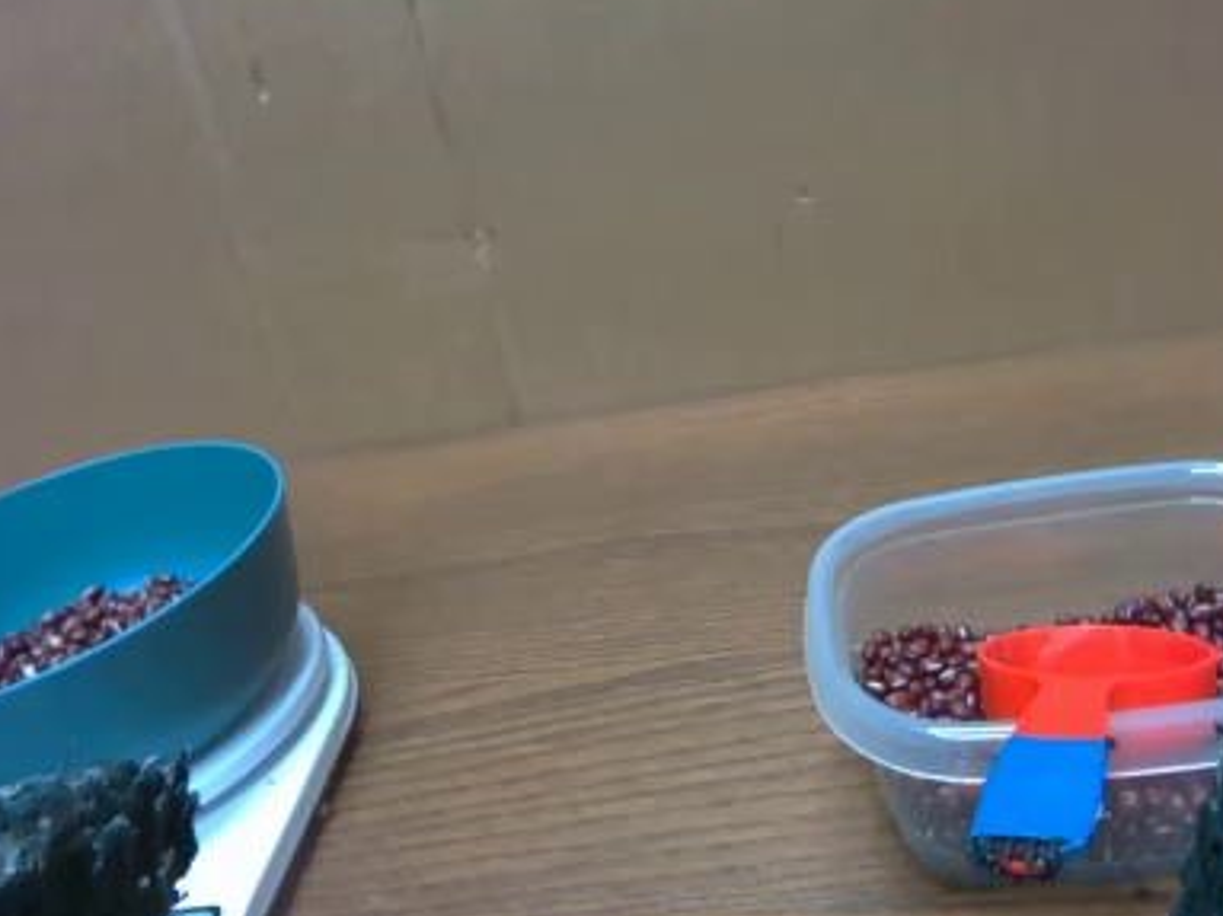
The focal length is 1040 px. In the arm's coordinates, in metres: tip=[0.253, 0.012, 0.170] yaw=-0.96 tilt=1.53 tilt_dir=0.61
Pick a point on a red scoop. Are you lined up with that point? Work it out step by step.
Red scoop: pixel (1087, 687)
Going straight down, the gripper lands: below the picture
Offset right in the picture ≈ 0.078 m
Offset up in the picture ≈ 0.130 m
Picture right, in the arm's axes = (cos(yaw), sin(yaw)) = (cos(-0.96), sin(-0.96)) = (0.574, -0.819)
Picture up, in the arm's axes = (-sin(yaw), cos(yaw)) = (0.819, 0.574)
Move = offset right · picture right + offset up · picture up = 0.078 · (0.574, -0.819) + 0.130 · (0.819, 0.574) = (0.151, 0.011) m
New position = tip + move = (0.253, 0.012) + (0.151, 0.011) = (0.404, 0.023) m
Length of the move = √(0.151² + 0.011²) = 0.151 m
Lined up (within 0.02 m)? 0.151 ≥ 0.02, so no
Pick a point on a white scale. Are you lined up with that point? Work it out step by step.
White scale: pixel (276, 793)
Going straight down, the gripper lands: below the picture
Offset right in the picture ≈ -0.173 m
Offset up in the picture ≈ 0.187 m
Picture right, in the arm's axes = (cos(yaw), sin(yaw)) = (cos(-0.96), sin(-0.96)) = (0.574, -0.819)
Picture up, in the arm's axes = (-sin(yaw), cos(yaw)) = (0.819, 0.574)
Move = offset right · picture right + offset up · picture up = -0.173 · (0.574, -0.819) + 0.187 · (0.819, 0.574) = (0.054, 0.249) m
New position = tip + move = (0.253, 0.012) + (0.054, 0.249) = (0.307, 0.261) m
Length of the move = √(0.054² + 0.249²) = 0.255 m
Lined up (within 0.02 m)? 0.255 ≥ 0.02, so no
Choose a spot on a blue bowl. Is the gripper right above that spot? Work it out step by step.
Blue bowl: pixel (20, 633)
Going straight down, the gripper lands: below the picture
Offset right in the picture ≈ -0.298 m
Offset up in the picture ≈ 0.261 m
Picture right, in the arm's axes = (cos(yaw), sin(yaw)) = (cos(-0.96), sin(-0.96)) = (0.574, -0.819)
Picture up, in the arm's axes = (-sin(yaw), cos(yaw)) = (0.819, 0.574)
Move = offset right · picture right + offset up · picture up = -0.298 · (0.574, -0.819) + 0.261 · (0.819, 0.574) = (0.043, 0.394) m
New position = tip + move = (0.253, 0.012) + (0.043, 0.394) = (0.296, 0.406) m
Length of the move = √(0.043² + 0.394²) = 0.396 m
Lined up (within 0.02 m)? 0.396 ≥ 0.02, so no
